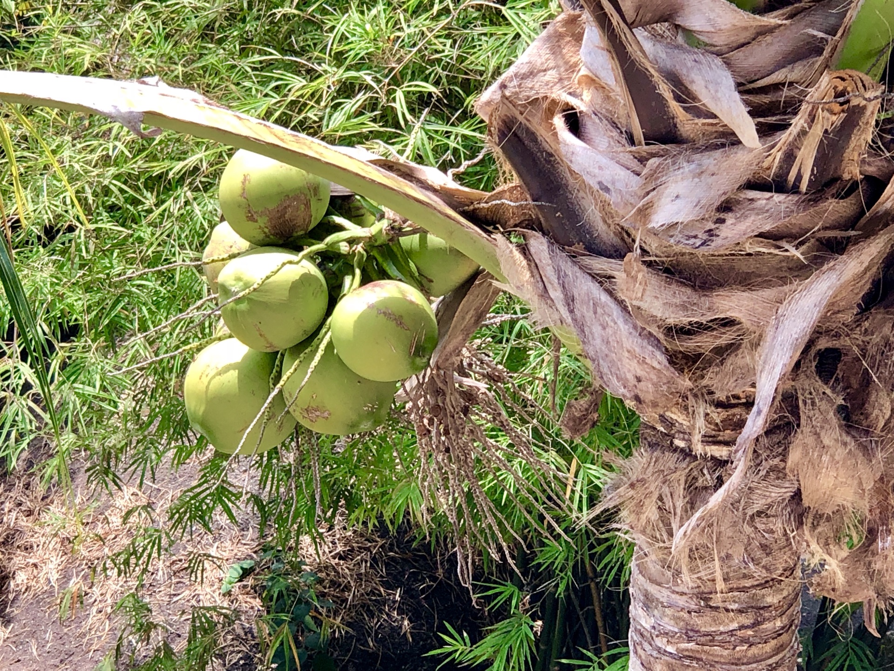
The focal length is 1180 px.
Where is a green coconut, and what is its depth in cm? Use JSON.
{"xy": [234, 398], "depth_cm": 206.0}
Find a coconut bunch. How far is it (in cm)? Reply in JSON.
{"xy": [309, 309], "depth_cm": 198.7}
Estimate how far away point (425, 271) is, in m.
2.10
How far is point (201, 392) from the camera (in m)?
2.08
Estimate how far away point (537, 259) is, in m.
1.91
